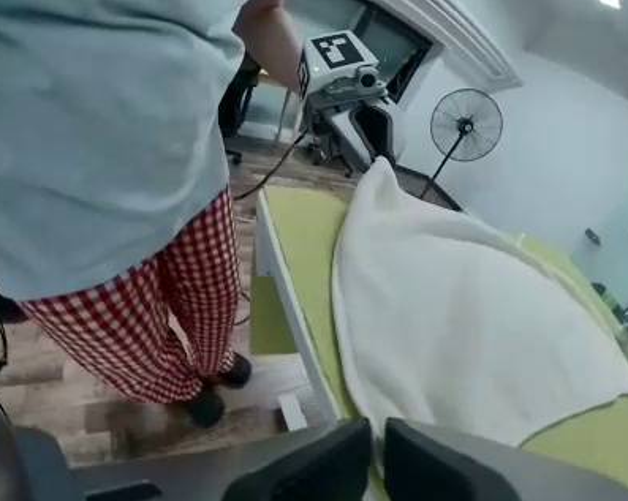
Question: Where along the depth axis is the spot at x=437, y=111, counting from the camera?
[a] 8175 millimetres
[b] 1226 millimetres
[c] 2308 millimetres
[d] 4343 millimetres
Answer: c

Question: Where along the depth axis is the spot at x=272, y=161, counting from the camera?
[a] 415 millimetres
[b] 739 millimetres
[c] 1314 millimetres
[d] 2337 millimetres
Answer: d

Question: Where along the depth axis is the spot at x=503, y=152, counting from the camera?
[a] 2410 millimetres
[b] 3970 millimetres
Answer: a

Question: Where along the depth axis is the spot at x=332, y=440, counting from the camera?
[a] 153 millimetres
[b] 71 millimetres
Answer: b

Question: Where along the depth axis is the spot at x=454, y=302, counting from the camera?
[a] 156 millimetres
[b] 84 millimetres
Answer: a

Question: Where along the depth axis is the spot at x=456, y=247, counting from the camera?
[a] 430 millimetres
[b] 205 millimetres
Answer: b

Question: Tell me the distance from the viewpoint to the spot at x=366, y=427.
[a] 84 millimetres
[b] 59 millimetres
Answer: a

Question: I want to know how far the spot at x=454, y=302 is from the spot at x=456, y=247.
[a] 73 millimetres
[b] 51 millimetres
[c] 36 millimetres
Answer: a

